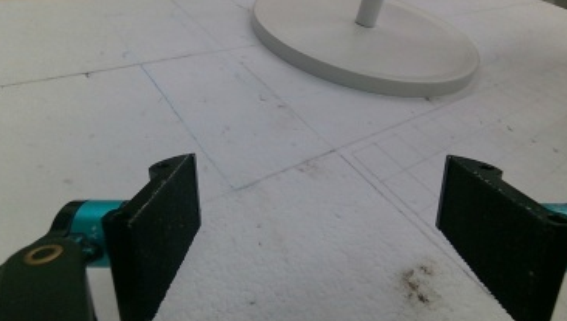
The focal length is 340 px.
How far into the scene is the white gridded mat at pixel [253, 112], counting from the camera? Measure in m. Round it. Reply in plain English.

The camera is 0.21 meters from the white gridded mat at pixel [253, 112].

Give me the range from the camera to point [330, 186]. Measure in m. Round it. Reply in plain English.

The depth is 0.17 meters.

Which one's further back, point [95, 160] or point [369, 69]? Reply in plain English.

Point [369, 69] lies farther out.

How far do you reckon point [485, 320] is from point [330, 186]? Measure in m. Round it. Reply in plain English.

roughly 0.08 meters

